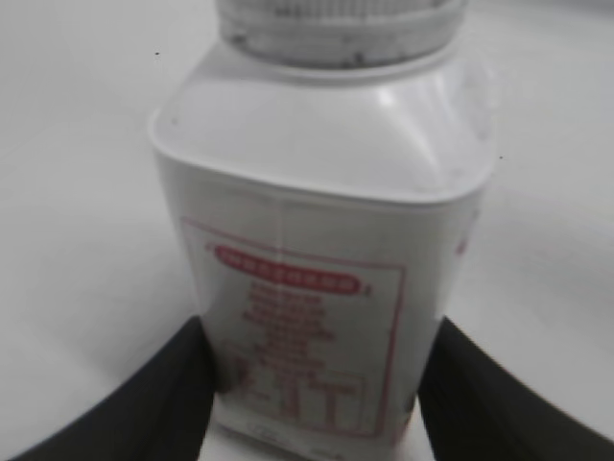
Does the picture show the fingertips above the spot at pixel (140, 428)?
yes

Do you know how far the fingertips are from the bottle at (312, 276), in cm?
4.6

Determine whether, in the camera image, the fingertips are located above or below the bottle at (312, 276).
below

